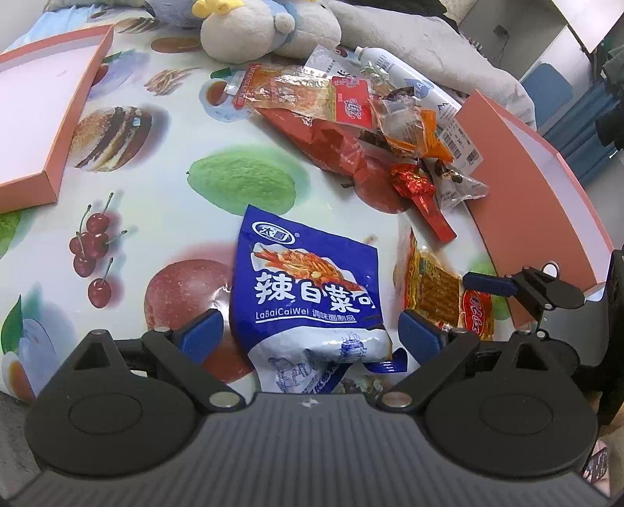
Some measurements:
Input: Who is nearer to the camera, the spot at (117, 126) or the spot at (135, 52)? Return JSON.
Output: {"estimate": "spot at (117, 126)"}
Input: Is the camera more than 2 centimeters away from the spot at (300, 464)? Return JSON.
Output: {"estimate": true}
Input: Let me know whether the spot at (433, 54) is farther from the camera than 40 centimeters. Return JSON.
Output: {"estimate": true}
